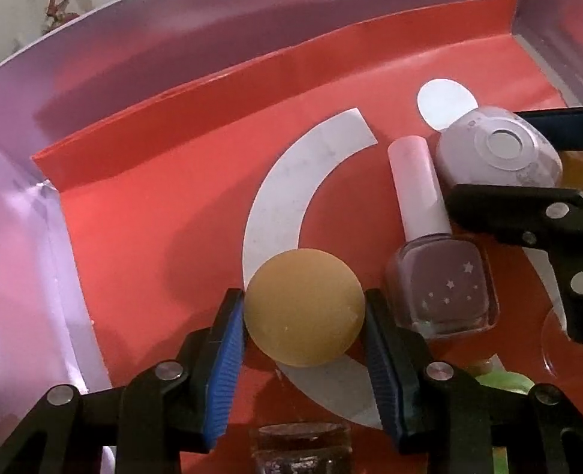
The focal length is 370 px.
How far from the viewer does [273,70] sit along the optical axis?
5.34 inches

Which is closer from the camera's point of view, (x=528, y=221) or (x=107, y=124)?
(x=528, y=221)

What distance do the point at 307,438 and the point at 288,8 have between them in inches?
5.78

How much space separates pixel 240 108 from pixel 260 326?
3.47 inches

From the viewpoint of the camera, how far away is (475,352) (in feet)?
0.399

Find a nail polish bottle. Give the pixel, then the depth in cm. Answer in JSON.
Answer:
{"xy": [436, 267], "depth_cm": 11.3}

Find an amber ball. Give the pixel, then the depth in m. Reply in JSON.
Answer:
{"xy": [303, 308], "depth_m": 0.109}

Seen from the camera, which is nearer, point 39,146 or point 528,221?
point 528,221

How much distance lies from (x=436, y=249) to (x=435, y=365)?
0.156ft

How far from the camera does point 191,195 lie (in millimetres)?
141

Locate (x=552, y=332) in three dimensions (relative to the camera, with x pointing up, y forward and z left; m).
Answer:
(-0.042, 0.122, -0.107)

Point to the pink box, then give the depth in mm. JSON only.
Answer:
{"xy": [4, 207], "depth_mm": 109}

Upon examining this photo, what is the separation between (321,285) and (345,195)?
0.045m

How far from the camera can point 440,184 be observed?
0.443 ft

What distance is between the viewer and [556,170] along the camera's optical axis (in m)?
0.113

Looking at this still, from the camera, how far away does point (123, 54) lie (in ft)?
0.363

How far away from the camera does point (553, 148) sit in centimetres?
11.7

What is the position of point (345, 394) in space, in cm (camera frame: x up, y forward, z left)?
(-5.5, 11.9, -1.8)

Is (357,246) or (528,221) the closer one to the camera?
(528,221)

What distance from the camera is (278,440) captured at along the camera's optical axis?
0.301ft
